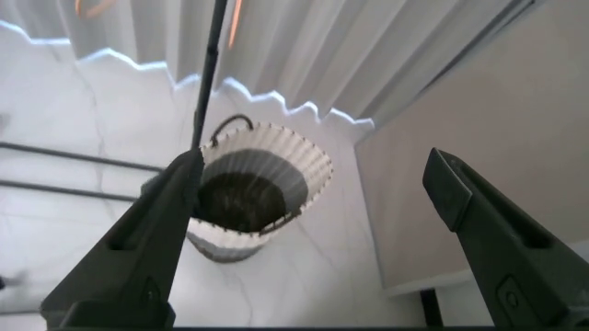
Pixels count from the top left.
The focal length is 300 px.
- From this vantage point, how far off is point [182, 278]?
- 105.7 cm
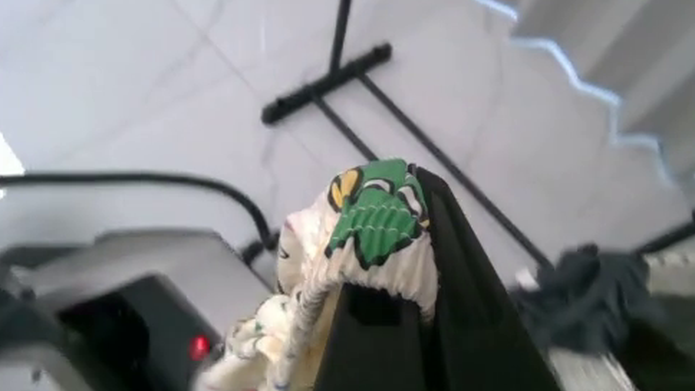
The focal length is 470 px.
- From this vantage point, how far off is point [397, 75]?
- 121.7 cm
